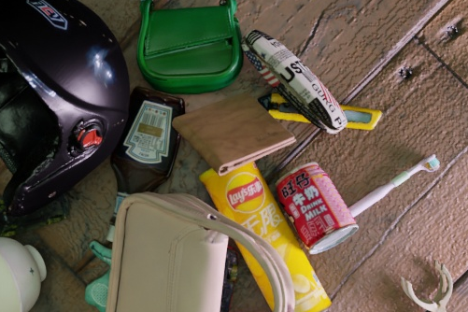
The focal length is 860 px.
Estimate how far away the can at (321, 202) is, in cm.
102.7
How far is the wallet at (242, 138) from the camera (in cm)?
102.9
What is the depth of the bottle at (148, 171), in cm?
106.7
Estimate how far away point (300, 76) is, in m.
1.003
